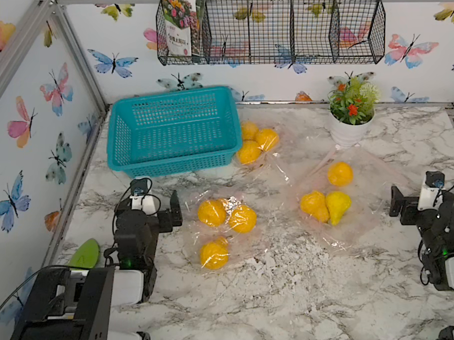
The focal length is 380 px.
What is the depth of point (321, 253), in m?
0.92
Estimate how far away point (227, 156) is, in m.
1.02
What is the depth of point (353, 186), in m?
1.05
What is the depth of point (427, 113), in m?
1.22
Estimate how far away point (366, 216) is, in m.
0.95
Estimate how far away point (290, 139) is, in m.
1.14
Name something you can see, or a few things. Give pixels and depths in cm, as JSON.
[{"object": "clear bag of lemons front", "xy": [222, 226], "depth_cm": 90.4}, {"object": "white pot artificial plant", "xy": [352, 108], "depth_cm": 101.4}]
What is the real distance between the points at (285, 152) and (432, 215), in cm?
44.9
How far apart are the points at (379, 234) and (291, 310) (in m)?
0.29
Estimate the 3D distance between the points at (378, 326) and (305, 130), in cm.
57.2
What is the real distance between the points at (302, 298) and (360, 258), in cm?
17.4
